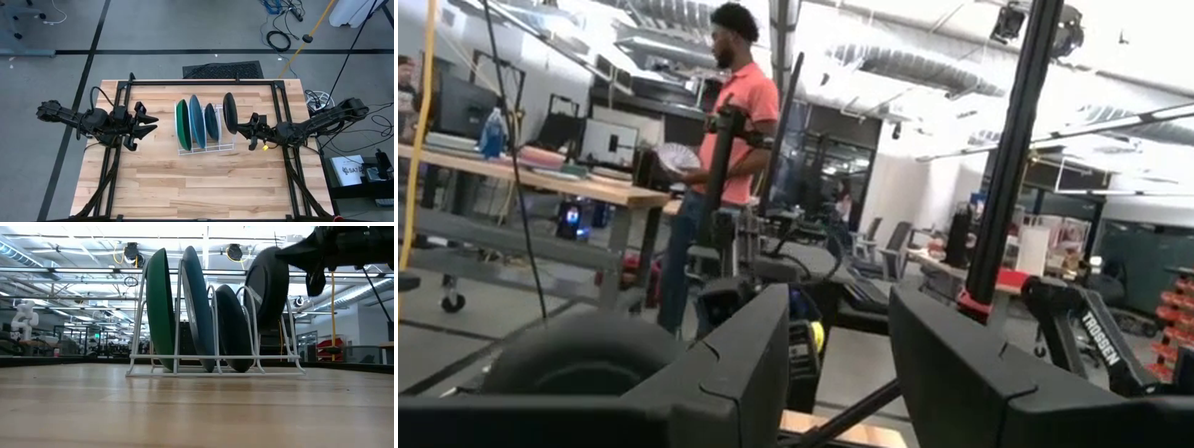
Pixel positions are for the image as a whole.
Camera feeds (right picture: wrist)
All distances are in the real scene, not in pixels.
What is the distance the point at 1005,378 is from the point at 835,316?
1.271 meters

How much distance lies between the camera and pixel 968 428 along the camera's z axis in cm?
6.8

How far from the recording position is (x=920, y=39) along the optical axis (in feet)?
14.015

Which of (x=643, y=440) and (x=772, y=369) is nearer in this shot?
(x=643, y=440)

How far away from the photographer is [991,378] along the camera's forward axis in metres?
0.063

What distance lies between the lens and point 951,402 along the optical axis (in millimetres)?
74

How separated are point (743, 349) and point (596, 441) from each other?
3.8cm

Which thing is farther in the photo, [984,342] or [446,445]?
[984,342]

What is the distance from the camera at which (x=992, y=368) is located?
65mm

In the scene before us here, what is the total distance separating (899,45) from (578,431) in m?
4.658

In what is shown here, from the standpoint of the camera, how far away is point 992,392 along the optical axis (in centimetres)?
6.1

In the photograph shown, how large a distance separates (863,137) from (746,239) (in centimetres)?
503.9

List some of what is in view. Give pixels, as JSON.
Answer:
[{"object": "table", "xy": [600, 187]}]

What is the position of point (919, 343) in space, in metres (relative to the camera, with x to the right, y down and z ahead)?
(0.023, 0.022, 0.085)

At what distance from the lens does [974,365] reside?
0.218 feet

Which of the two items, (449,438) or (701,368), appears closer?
(449,438)

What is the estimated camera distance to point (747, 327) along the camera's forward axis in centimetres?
8.1

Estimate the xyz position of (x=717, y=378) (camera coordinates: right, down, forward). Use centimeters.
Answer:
(-1.1, 2.1, 6.3)
